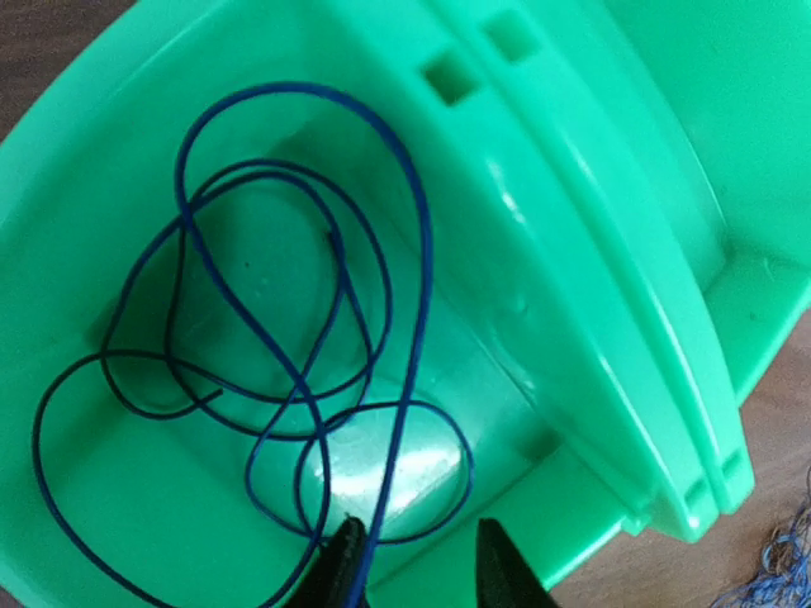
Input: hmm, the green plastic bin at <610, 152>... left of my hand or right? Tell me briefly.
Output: For the green plastic bin at <610, 152>, it's right.
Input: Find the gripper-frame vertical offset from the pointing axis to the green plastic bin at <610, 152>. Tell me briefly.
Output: Jog 3.4 inches up.
